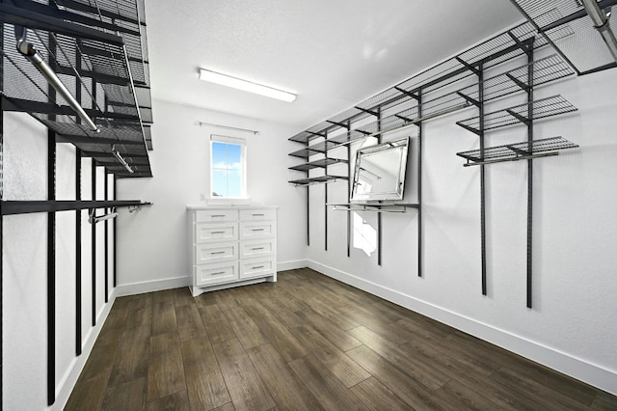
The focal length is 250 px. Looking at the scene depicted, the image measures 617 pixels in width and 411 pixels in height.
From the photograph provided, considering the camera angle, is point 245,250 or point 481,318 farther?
point 245,250

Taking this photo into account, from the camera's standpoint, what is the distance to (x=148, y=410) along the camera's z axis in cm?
138

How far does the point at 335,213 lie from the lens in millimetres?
3877

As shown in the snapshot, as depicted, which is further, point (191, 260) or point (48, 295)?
point (191, 260)

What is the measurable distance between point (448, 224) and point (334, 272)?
75.9 inches

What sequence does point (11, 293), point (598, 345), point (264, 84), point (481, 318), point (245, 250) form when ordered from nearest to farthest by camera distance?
point (11, 293) < point (598, 345) < point (481, 318) < point (264, 84) < point (245, 250)

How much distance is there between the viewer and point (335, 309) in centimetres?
271

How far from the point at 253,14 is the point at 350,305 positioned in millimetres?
2833

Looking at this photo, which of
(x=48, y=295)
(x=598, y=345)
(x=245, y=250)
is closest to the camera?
(x=48, y=295)

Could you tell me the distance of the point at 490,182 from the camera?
207cm

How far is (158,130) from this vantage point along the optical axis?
3393 mm

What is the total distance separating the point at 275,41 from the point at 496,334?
9.87 feet

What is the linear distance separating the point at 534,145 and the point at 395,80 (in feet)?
4.89

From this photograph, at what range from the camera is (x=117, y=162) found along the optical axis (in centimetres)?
216

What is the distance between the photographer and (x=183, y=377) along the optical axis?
1647 millimetres

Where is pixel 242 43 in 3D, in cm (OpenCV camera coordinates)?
(-57, -139, 215)

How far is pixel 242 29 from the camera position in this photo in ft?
6.51

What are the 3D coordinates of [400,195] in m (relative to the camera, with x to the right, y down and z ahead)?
(0.99, -0.11, 2.70)

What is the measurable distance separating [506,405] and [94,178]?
3283 mm

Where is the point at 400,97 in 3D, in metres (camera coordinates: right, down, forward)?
(1.01, -1.18, 2.75)

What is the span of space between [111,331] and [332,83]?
3.28 m

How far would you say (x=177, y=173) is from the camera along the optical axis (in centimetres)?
352

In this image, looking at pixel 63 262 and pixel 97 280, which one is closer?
pixel 63 262
